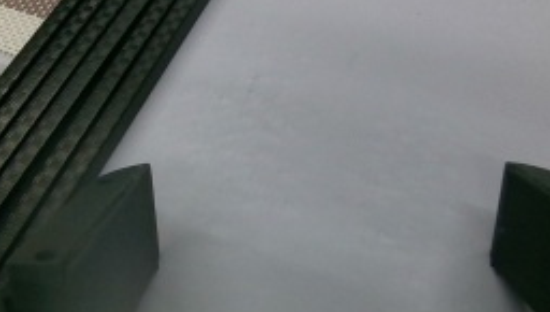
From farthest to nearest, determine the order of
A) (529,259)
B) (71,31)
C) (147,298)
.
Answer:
1. (71,31)
2. (147,298)
3. (529,259)

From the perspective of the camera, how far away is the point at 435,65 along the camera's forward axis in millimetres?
128

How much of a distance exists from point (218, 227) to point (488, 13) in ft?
0.329

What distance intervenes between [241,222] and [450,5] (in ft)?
0.298

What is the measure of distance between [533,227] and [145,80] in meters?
0.094

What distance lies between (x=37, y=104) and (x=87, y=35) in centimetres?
2.4

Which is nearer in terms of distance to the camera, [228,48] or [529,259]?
[529,259]

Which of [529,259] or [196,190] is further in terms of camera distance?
[196,190]

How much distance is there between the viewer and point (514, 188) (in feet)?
0.266

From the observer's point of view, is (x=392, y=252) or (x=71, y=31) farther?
(x=71, y=31)

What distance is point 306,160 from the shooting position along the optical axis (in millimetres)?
115

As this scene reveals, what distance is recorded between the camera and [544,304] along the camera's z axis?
74 mm

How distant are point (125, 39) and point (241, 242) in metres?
0.065

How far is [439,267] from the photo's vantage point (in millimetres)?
101

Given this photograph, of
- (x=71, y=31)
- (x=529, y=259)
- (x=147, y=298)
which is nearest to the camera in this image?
(x=529, y=259)

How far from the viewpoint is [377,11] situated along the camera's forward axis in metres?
0.138

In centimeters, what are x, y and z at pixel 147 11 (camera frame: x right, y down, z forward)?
(-3.6, -4.0, 13.2)

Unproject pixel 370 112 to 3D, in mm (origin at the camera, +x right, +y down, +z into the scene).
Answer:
(25, -11, 121)

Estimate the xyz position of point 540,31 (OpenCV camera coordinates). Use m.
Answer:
(0.077, -0.036, 0.133)

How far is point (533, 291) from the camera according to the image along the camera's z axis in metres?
0.077

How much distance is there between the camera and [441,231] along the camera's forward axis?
105 millimetres

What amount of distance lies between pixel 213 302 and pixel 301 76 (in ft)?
0.207

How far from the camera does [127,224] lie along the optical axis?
0.078 meters
